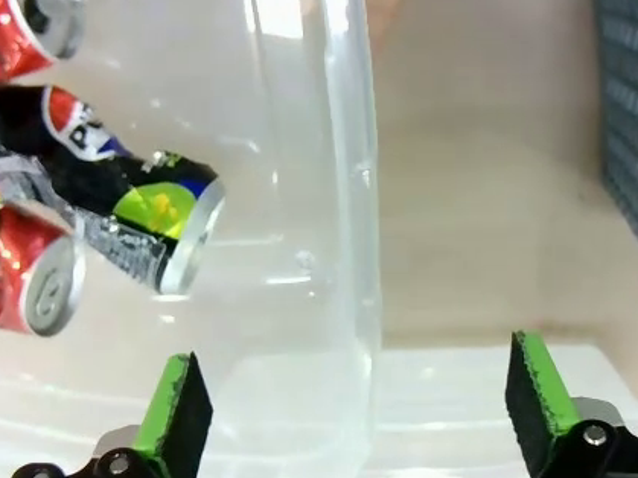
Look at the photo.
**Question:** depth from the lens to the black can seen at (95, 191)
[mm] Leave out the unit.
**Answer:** 181

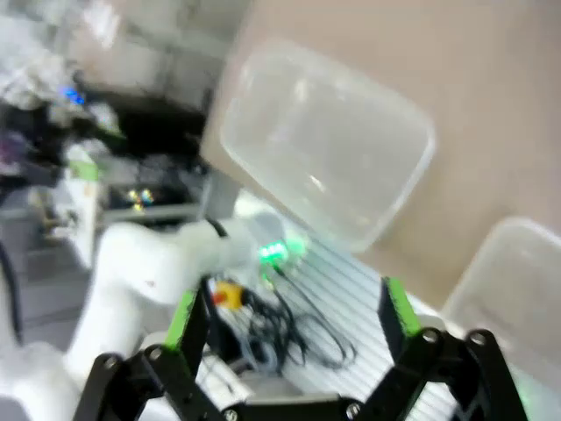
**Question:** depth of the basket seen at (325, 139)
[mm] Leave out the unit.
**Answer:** 532

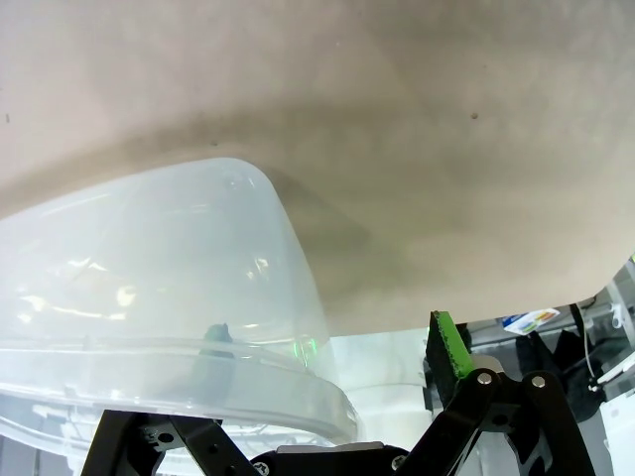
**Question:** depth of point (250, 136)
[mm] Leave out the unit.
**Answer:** 123

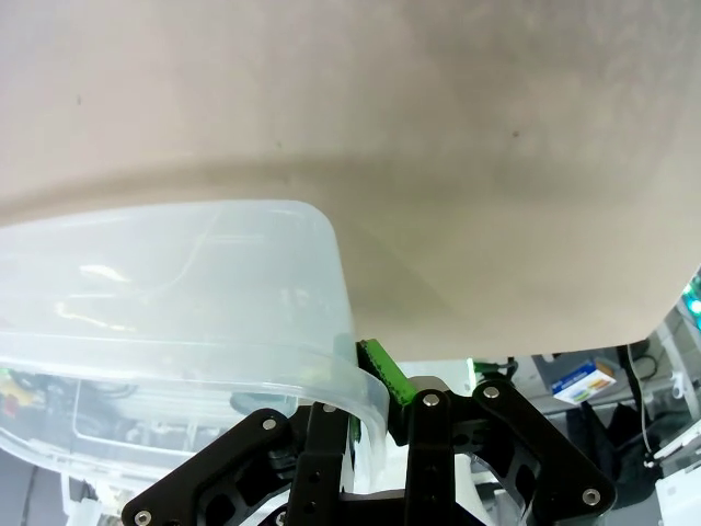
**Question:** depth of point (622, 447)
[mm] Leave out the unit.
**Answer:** 1573

